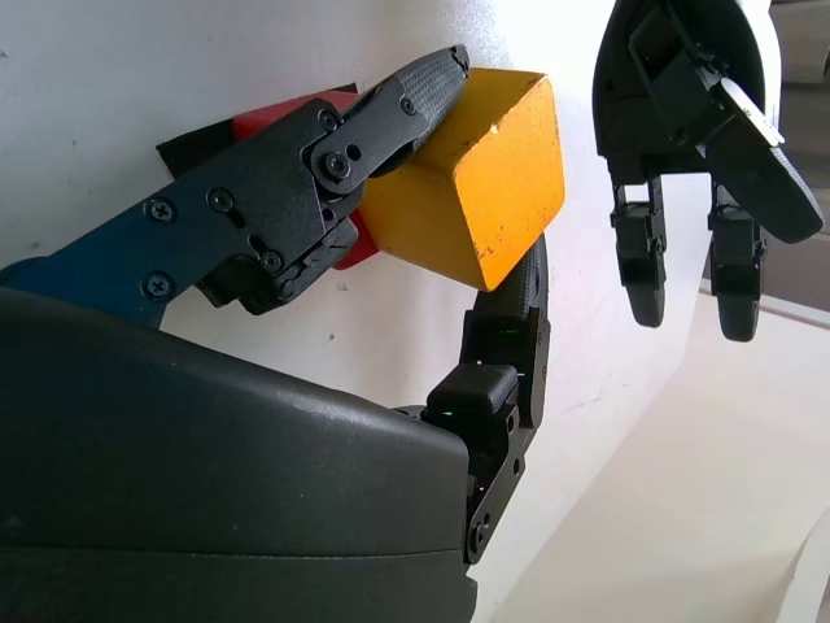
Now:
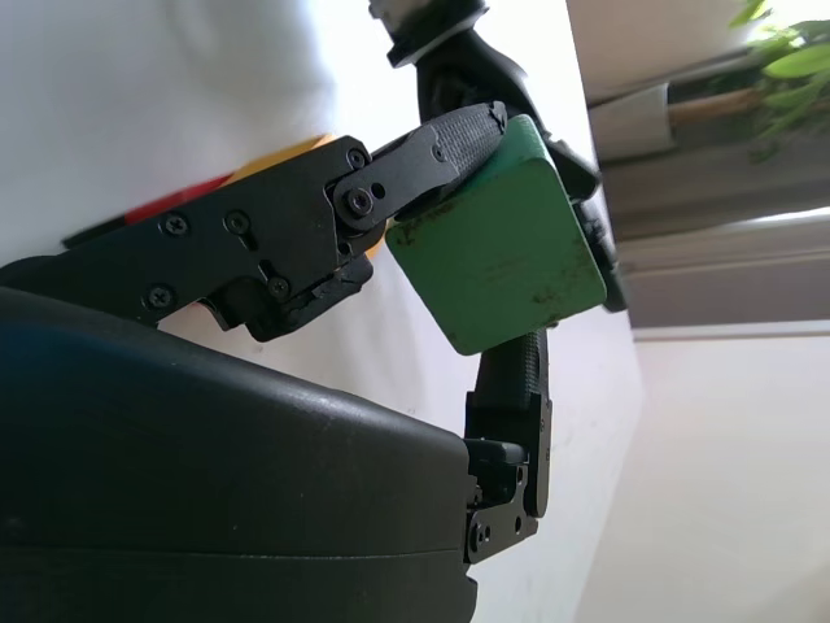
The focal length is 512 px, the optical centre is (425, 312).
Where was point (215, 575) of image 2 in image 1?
on the gripper
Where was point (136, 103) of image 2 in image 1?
out of view
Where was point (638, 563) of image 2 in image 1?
[625, 506]
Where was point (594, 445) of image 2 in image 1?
[623, 392]
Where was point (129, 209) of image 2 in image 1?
[234, 109]
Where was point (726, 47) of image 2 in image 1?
out of view
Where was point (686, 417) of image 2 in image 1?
[720, 383]
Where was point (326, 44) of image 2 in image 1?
out of view
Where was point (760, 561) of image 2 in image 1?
[741, 539]
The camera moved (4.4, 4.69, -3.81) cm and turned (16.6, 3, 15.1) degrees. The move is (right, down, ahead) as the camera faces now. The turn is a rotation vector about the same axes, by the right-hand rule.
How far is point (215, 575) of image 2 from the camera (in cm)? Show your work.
Match in image 1: it moves with the camera, so can't triangulate
Estimated depth ≈ 5.7 cm
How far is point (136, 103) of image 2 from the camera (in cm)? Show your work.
Match in image 1: out of view, so can't triangulate
Estimated depth ≈ 22.3 cm
